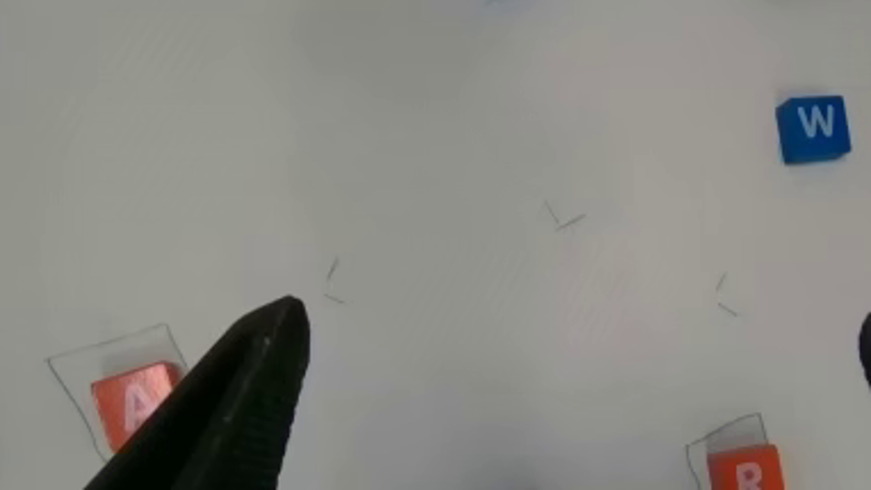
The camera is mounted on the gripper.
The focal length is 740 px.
Distance of the block located at <812, 117> from the lens? -> Approximately 36.0 centimetres
The block located at <812, 117> — how wide is it in reality? -> Approximately 3.3 centimetres
Find the distance between the orange tile located at <746, 475> and the camera. -> Approximately 33.9 centimetres
